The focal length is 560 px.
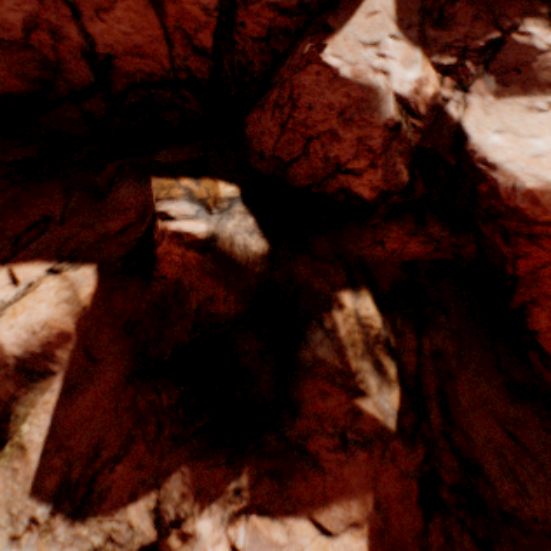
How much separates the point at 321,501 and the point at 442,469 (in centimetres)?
271

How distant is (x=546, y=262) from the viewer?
1364cm

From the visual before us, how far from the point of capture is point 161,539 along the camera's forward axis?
42.8 feet

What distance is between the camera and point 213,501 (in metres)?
13.4

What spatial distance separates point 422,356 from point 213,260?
5612 millimetres

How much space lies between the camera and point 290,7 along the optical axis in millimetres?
16204

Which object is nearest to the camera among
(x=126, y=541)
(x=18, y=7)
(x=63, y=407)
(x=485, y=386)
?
(x=126, y=541)

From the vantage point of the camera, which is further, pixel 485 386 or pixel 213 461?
pixel 485 386

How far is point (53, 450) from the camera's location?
13.5 m

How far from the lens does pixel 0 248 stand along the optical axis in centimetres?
1445

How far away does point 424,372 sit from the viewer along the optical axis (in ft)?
47.1

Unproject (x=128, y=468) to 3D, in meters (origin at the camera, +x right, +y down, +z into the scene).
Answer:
(-3.42, 4.25, 13.63)

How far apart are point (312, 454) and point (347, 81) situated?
9126 mm

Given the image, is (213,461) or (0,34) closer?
(213,461)

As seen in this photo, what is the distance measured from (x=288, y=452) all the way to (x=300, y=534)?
5.10 ft

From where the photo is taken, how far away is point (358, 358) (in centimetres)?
1381

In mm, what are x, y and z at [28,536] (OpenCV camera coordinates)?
(-5286, 5371, 12782)

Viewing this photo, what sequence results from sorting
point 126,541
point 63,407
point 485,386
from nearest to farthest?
point 126,541
point 63,407
point 485,386

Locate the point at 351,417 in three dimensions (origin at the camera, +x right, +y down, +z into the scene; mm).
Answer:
(1637, 3025, 13554)

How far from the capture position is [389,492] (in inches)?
528

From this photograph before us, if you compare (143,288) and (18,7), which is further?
(18,7)

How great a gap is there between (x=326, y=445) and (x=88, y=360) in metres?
6.11

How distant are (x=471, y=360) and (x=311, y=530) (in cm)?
569
